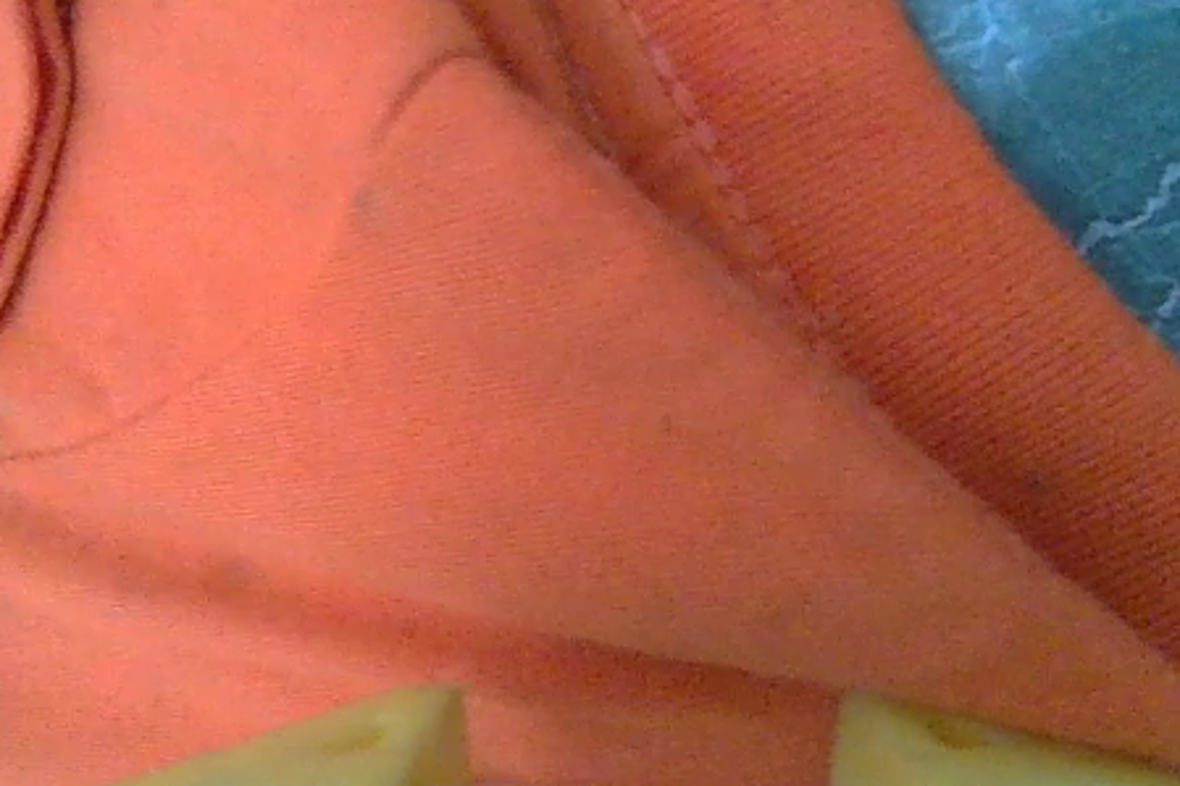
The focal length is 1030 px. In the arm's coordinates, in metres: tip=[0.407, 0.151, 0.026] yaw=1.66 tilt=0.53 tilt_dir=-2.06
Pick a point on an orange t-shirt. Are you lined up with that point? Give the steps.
Orange t-shirt: pixel (329, 379)
Going straight down, the gripper lands at: (658, 730)
Offset right in the picture ≈ -0.031 m
Offset up in the picture ≈ 0.031 m
Picture right, in the arm's axes = (cos(yaw), sin(yaw)) = (cos(1.66), sin(1.66)) = (-0.089, 0.996)
Picture up, in the arm's axes = (-sin(yaw), cos(yaw)) = (-0.996, -0.089)
Move = offset right * picture right + offset up * picture up = -0.031 * (-0.089, 0.996) + 0.031 * (-0.996, -0.089) = (-0.028, -0.034) m
Goal = tip + move = (0.407, 0.151) + (-0.028, -0.034) = (0.379, 0.117) m
Length of the move = sqrt((-0.028)^2 + (-0.034)^2) = 0.044 m
Lined up (within 0.02 m)? 0.044 >= 0.02, so no
